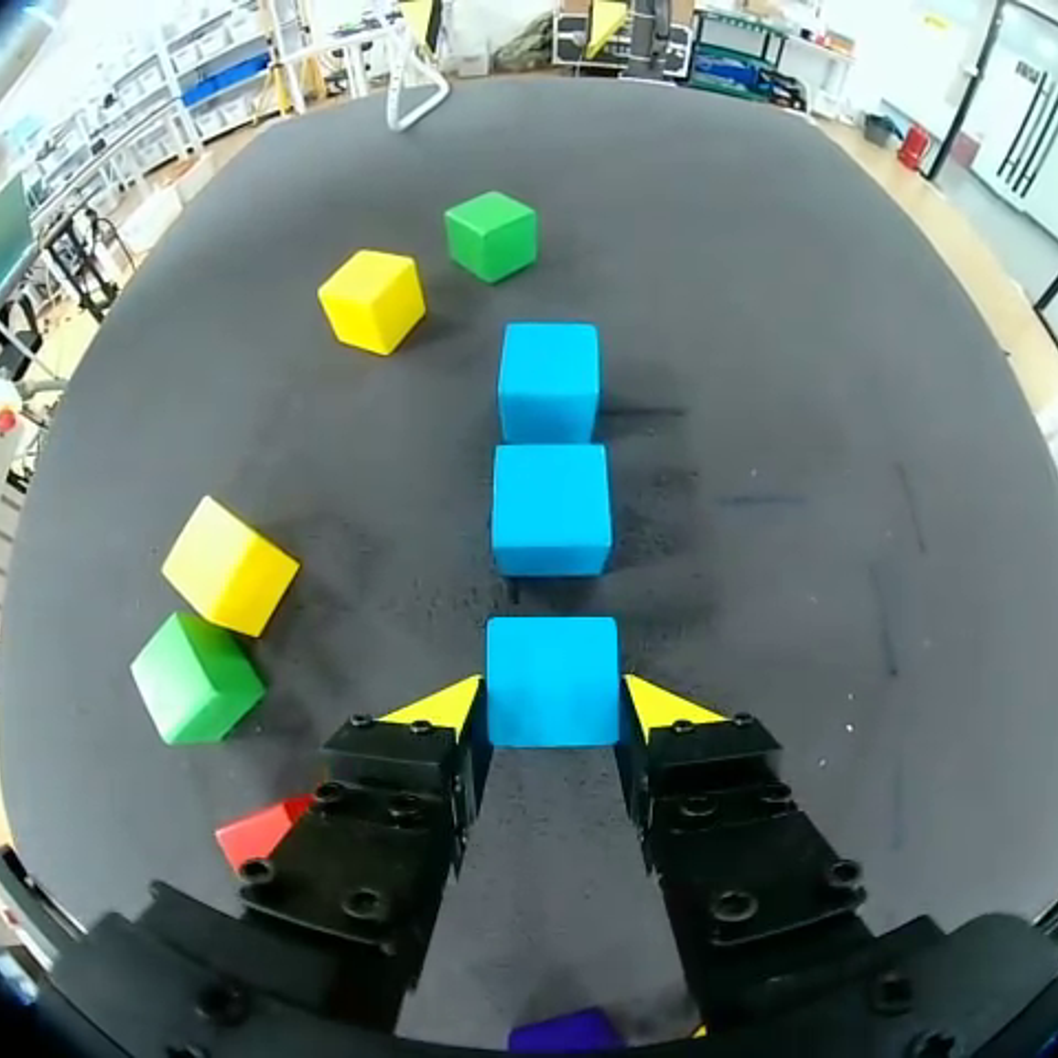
(1) The blue cube at pixel <552, 666>: how wide?
Solution: 0.030 metres.
(2) I'd like the distance from the camera to the blue cube at pixel <552, 666>.
Solution: 0.102 metres.
(3) For my depth test, please say which of the yellow cube at pixel <225, 567> and the green cube at pixel <494, 230> is the farther object.
Solution: The green cube.
